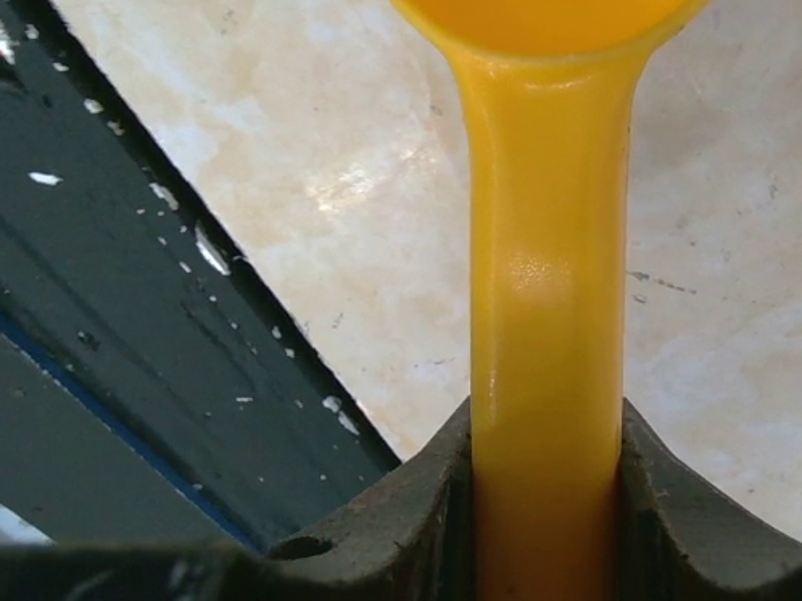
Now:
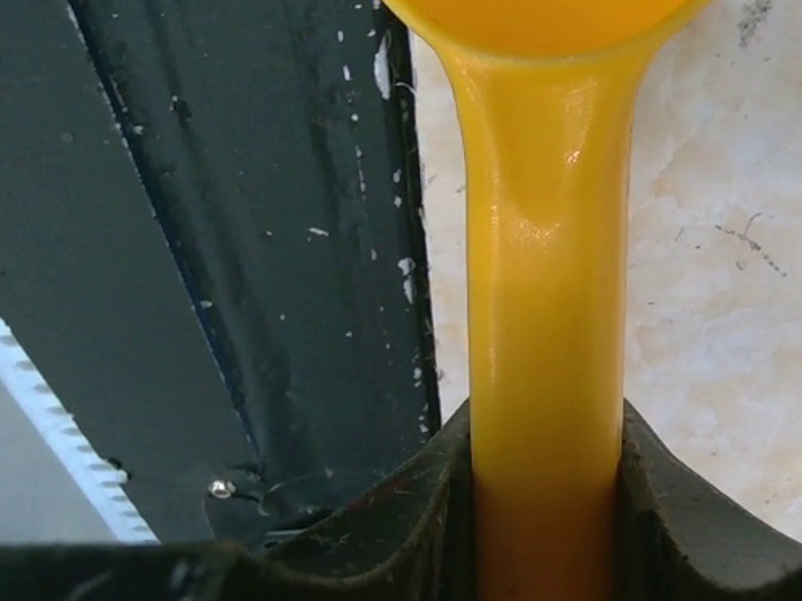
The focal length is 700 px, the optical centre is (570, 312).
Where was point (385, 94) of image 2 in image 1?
[227, 270]
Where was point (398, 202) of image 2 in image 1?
[292, 353]
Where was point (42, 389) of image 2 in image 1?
hidden
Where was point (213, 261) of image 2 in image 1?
[183, 450]
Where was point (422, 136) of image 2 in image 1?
[278, 292]
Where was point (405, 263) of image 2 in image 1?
[331, 402]
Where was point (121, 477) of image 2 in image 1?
out of view
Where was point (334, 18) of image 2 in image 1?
[153, 229]
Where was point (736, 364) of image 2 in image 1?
[709, 394]
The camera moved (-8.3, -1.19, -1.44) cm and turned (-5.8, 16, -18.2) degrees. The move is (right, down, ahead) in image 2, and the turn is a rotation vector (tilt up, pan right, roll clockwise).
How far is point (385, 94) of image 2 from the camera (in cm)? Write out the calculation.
Match in image 1: (227, 270)
Lens distortion: small
With the camera's turn undone = (227, 270) rotated by (5.8, -16, 18.2) degrees = (-17, 17)
Shift in x = -17 - 385 = -402 px
Pixels from centre = -17 - 570 = -587 px
Depth = (focal length · move right - pixels from centre · move ahead) / shift = (700 · (-8.3) - (-587) · (-1.44)) / (-402) = (-5810 - 845.28) / (-402) = -6655.28 / (-402) = 16.6 cm
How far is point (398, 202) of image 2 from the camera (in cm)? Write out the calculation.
Match in image 1: (292, 353)
Lens distortion: small
With the camera's turn undone = (292, 353) rotated by (5.8, -16, 18.2) degrees = (44, 144)
Shift in x = 44 - 398 = -354 px
Pixels from centre = 44 - 570 = -526 px
Depth = (focal length · move right - pixels from centre · move ahead) / shift = (700 · (-8.3) - (-526) · (-1.44)) / (-354) = (-5810 - 757.44) / (-354) = -6567.44 / (-354) = 18.6 cm
